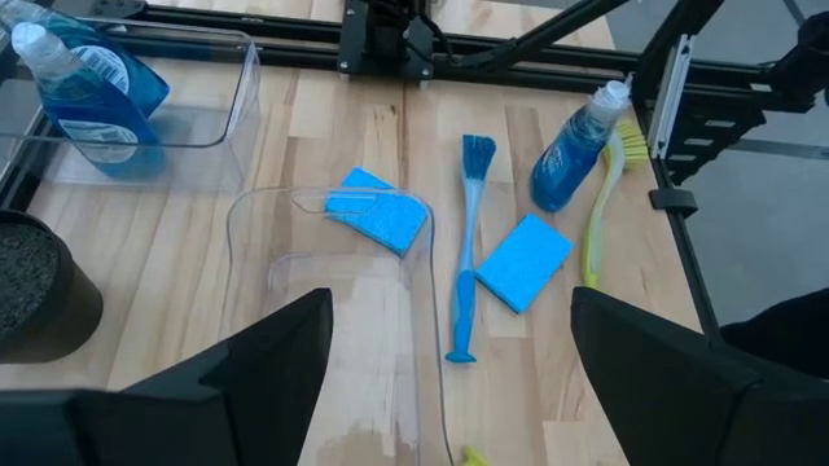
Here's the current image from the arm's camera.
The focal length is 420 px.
[request] Sorting by position in the frame with the highest in the image listed first, which of the bottle at 565,163 or the blue sponge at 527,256 comes first?
[reply] The bottle.
[request] To approach the blue sponge from its side facing away from the gripper, should you come in from the left or right, in the camera's view?
[reply] Right.
[request] Which of the image's two halves, right or left, should you print if you want the bottle at 565,163 in the print?
[reply] Right.
